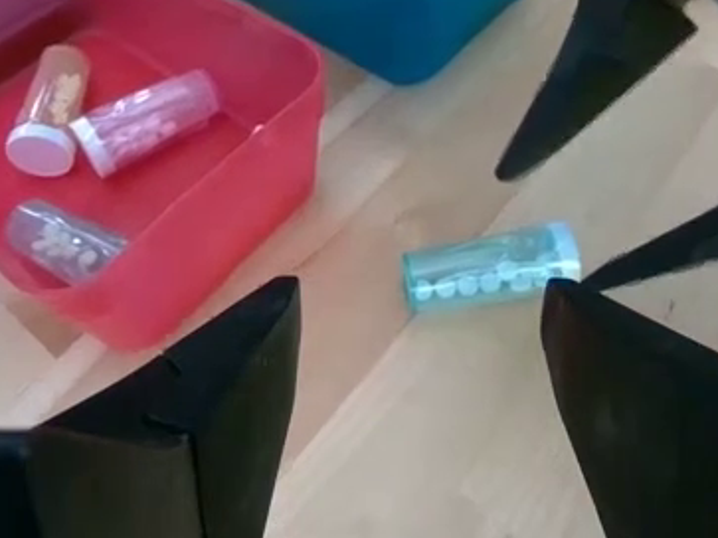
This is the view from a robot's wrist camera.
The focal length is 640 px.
<question>Report the depth value at the pink bottle at column 125, row 129.</question>
<answer>I'd say 27.6 cm.</answer>
<question>Depth estimate for the blue bin at column 392, row 22, please.</question>
<answer>Maybe 28.5 cm.</answer>
<question>How wide does the white cap at column 36, row 147 measure?</question>
<answer>2.9 cm</answer>
<question>How far apart, point to point, are the pink bottle at column 125, row 129 and the white cap at column 36, row 147?</question>
<answer>Looks like 3.9 cm.</answer>
<question>What's the actual width across the pink bottle at column 125, row 129?</question>
<answer>The pink bottle at column 125, row 129: about 2.5 cm.</answer>
<question>In the real world, how long is the pink bottle at column 125, row 129?</question>
<answer>My estimate is 6.2 cm.</answer>
